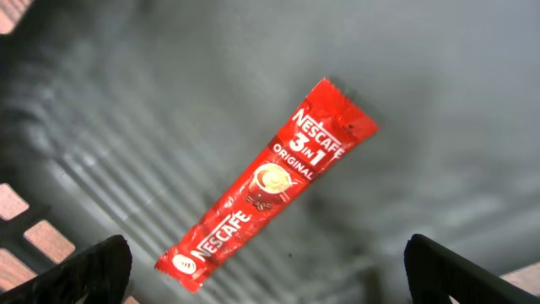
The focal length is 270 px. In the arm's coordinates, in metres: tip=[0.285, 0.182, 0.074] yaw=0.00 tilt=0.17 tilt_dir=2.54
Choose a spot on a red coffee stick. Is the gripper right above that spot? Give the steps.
Red coffee stick: pixel (329, 126)
Spot straight below the gripper: (283, 183)
Error right in the picture ~ 0.021 m
Error up in the picture ~ 0.031 m
Picture right, in the arm's axes = (cos(yaw), sin(yaw)) = (cos(0.00), sin(0.00)) = (1.000, 0.000)
Picture up, in the arm's axes = (-sin(yaw), cos(yaw)) = (0.000, 1.000)
Move = error right * picture right + error up * picture up = 0.021 * (1.000, 0.000) + 0.031 * (0.000, 1.000) = (0.021, 0.031) m
New position = tip + move = (0.285, 0.182) + (0.021, 0.031) = (0.306, 0.213) m
Length of the move = sqrt(0.021**2 + 0.031**2) = 0.037 m
Lined up (within 0.02 m)? 0.037 >= 0.02, so no
